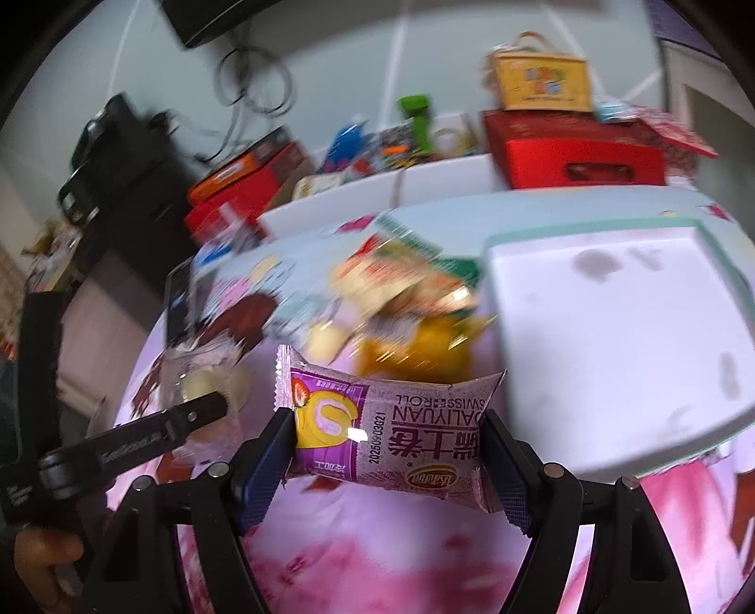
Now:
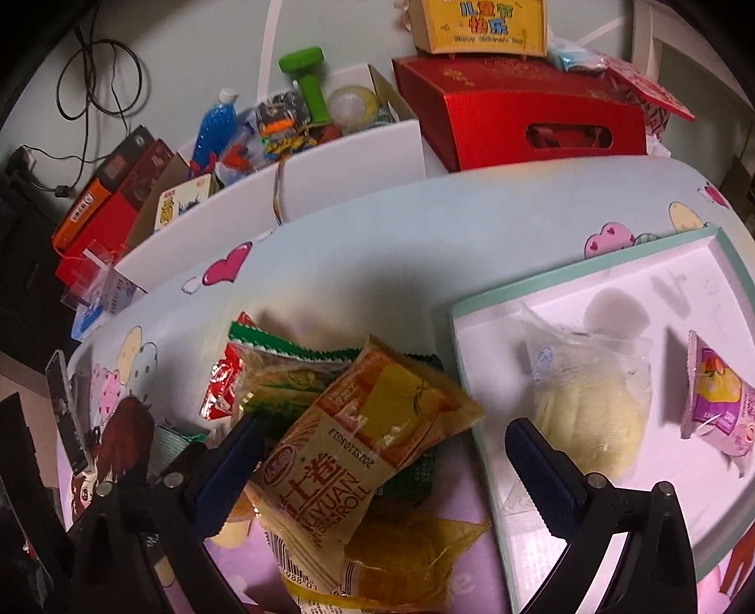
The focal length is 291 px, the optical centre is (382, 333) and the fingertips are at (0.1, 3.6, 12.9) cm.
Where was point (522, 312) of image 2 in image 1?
[529, 254]
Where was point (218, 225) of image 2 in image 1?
[349, 202]
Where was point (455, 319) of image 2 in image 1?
[489, 248]
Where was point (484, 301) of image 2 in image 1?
[505, 239]
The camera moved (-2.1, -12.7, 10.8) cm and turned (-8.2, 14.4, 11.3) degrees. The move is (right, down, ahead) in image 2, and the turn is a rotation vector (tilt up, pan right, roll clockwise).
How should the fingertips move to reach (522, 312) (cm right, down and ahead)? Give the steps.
Same point in image 1: (529, 254)
Lens distortion: too large to triangulate
Depth by eye ≈ 15.7 cm
Right of the camera ≈ 8.2 cm
Down from the camera ≈ -1.2 cm
Offset = (right, down, depth) − fingertips = (8.2, -1.2, 15.7) − (0.1, 3.6, 12.9) = (8.1, -4.8, 2.8) cm
Would closing now pinch that exact spot? no
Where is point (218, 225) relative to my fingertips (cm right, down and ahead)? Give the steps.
Same point in image 1: (349, 202)
Lens distortion: noticeable, but triangulation still works here
Without the rotation = (349, 202) rotated by (8.2, -14.4, -11.3) degrees = (230, 154)
Shift in y = 154 − 225 = -71 px
Pixels from centre = 154 − 333 = -179 px
Depth = (focal length × move down − pixels from centre × move ahead) / shift = (291 × (-12.7) − (-179) × 10.8) / (-71) = (-3695.7 − (-1933.2)) / (-71) = -1762.5 / (-71) = 24.8 cm
Right of the camera ≈ -16.8 cm
Down from the camera ≈ -11.1 cm
Offset = (right, down, depth) − fingertips = (-16.8, -11.1, 24.8) − (0.1, 3.6, 12.9) = (-16.9, -14.7, 11.9) cm
Would closing now pinch that exact spot? no
